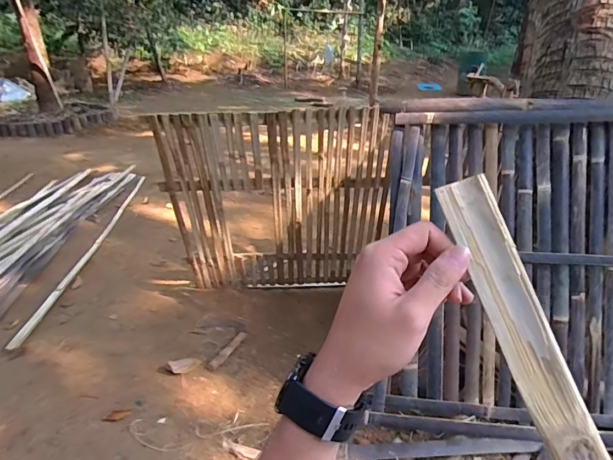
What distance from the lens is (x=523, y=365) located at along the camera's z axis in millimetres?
251

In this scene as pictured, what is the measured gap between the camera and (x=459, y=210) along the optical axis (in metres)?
0.267

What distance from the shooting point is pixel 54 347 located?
154.4 cm

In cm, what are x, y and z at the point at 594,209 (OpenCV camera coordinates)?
(80.3, -5.7, 107.1)

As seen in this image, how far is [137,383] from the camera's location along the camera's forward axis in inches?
53.01

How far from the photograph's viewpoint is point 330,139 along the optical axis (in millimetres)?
1478

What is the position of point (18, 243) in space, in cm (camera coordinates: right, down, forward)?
(-151.2, 7.1, 236.0)

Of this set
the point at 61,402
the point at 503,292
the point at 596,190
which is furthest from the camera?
the point at 61,402

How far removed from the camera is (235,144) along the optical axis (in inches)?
57.72

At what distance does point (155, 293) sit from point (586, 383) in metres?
1.705

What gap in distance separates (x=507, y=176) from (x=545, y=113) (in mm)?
200

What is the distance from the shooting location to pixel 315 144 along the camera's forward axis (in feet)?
4.891

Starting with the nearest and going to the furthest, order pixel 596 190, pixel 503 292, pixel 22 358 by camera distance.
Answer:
pixel 503 292, pixel 596 190, pixel 22 358

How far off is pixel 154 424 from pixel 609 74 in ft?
5.216

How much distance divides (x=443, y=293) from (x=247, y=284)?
1.795 meters

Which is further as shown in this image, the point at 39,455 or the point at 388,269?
the point at 39,455

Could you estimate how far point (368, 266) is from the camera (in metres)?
0.264

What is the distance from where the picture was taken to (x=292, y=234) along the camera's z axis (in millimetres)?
1755

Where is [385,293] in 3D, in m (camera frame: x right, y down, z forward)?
(0.050, 0.040, 0.253)

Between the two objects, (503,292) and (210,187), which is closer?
(503,292)

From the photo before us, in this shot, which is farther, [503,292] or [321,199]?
[321,199]

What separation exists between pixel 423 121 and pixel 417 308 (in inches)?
40.67

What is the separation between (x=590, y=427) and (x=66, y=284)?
2106 mm
